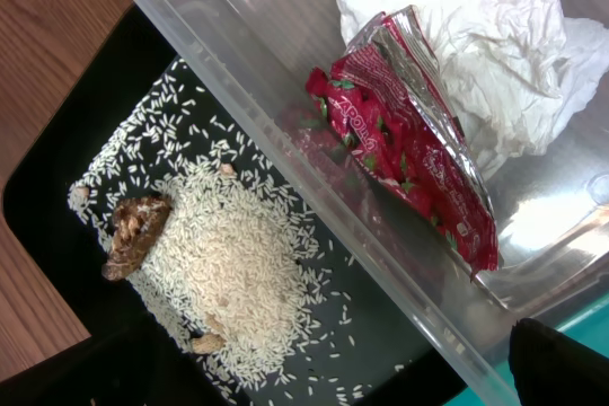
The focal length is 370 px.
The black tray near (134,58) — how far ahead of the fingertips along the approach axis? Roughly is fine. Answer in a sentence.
Moving straight along its axis, the tool tip reaches the level of the black tray near (134,58) after 17 centimeters.
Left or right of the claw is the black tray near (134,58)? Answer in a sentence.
From the hand's current position, the black tray near (134,58) is to the left.
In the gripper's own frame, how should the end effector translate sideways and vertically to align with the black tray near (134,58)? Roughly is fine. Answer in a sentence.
Aligning the claw with the black tray near (134,58) in the gripper's own frame takes 13 centimeters left and 5 centimeters up.
